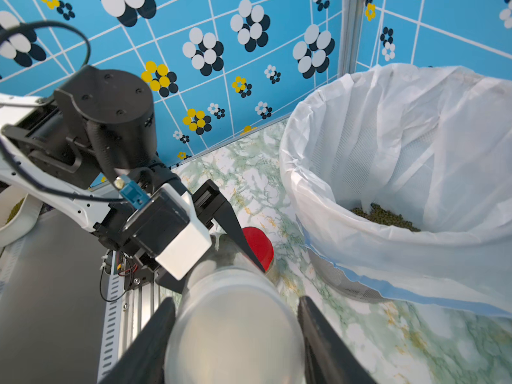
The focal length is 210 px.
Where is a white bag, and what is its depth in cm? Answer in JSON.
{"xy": [407, 138], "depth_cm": 31.0}
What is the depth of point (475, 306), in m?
0.175
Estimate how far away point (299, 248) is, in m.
0.451
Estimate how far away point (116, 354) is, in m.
0.427
